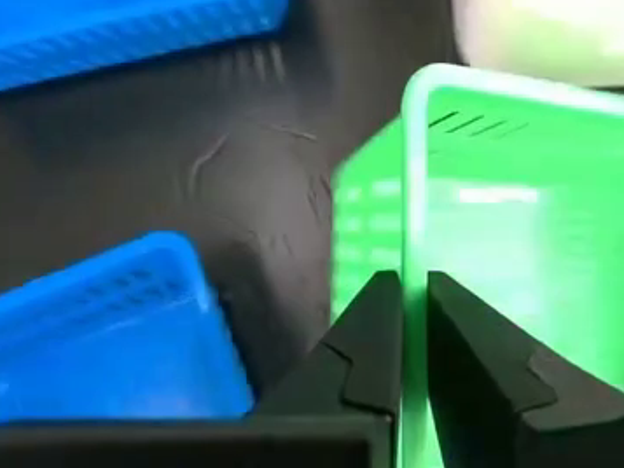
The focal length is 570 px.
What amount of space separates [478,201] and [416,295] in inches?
3.62

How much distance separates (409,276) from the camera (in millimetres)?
99

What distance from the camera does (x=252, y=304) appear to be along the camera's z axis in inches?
8.60

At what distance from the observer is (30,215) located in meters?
0.23

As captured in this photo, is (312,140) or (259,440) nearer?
(259,440)

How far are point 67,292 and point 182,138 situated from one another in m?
0.08

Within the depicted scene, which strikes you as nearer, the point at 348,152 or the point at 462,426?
the point at 462,426

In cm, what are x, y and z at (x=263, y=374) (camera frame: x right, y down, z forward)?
(-1.7, 5.1, 21.6)

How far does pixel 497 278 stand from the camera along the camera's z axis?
18.1cm

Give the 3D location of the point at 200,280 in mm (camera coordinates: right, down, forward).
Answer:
(-31, 13, 166)

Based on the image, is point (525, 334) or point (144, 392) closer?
point (525, 334)

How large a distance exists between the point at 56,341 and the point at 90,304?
0.04m

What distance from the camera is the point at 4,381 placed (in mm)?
222

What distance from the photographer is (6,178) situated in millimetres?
230

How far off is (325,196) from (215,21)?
7.3cm

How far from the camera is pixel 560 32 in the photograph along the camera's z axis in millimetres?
159

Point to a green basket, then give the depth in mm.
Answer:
(602, 261), 186 mm

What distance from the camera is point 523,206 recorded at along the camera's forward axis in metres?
0.18
